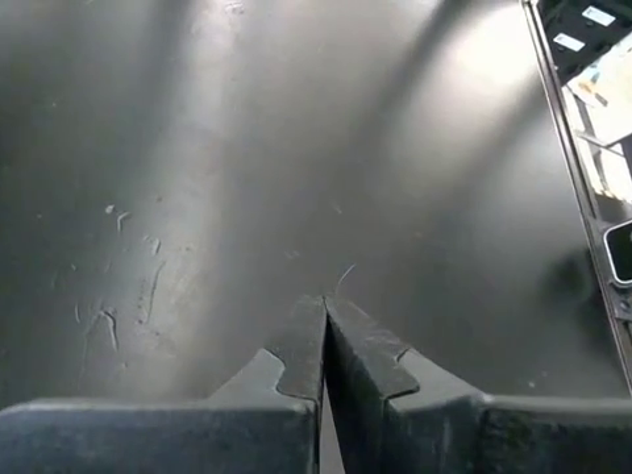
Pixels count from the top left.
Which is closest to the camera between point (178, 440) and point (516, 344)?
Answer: point (178, 440)
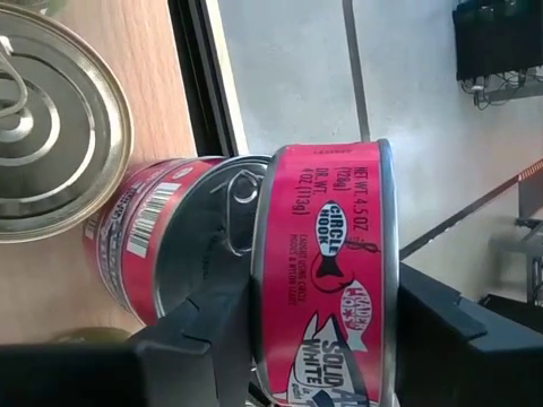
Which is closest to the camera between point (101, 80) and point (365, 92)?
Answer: point (101, 80)
